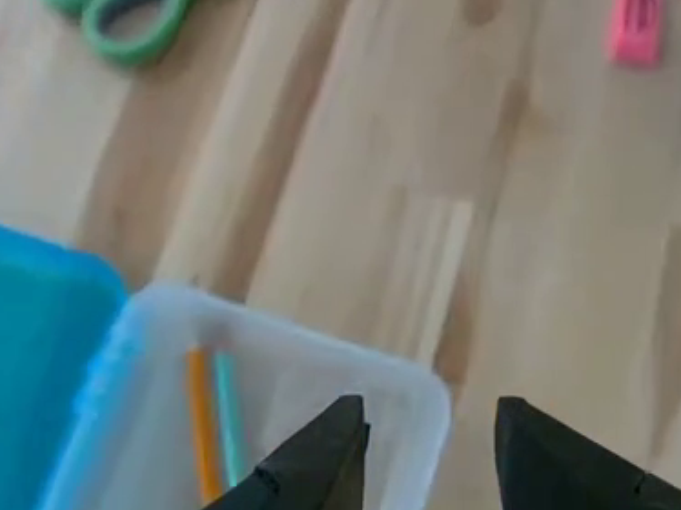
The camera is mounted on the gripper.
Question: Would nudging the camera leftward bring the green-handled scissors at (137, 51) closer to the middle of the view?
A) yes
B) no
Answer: A

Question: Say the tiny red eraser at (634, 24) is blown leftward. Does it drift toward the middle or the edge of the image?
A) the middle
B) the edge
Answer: A

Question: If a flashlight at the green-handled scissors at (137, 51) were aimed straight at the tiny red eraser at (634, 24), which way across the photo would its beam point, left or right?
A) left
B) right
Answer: B

